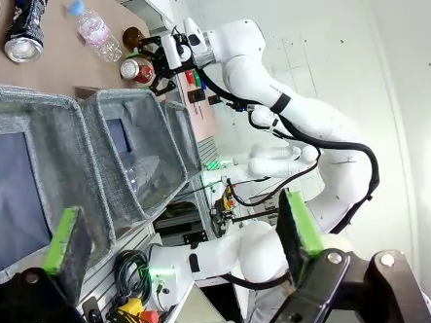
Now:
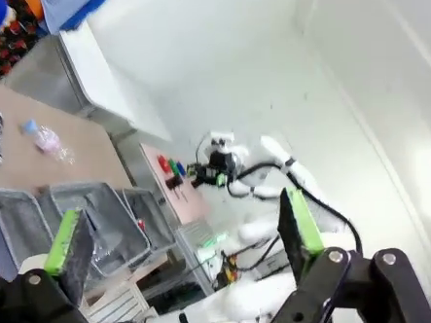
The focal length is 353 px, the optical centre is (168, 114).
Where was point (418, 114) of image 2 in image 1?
out of view
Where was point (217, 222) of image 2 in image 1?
[222, 142]
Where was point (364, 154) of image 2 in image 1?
[383, 117]
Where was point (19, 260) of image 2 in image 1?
[44, 186]
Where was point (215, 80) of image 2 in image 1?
out of view
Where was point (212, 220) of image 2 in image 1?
[218, 140]
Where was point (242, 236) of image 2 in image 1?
[252, 171]
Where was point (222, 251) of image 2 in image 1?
[228, 179]
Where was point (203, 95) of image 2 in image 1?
[240, 10]
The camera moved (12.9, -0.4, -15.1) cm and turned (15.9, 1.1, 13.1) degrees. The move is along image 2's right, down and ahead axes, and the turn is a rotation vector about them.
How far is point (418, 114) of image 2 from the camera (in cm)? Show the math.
In image 1: out of view, so can't triangulate
Depth by eye ≈ 214.7 cm
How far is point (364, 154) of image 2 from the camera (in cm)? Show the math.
In image 1: (383, 117)
Lens distortion: too large to triangulate
Depth by eye ≈ 313.2 cm
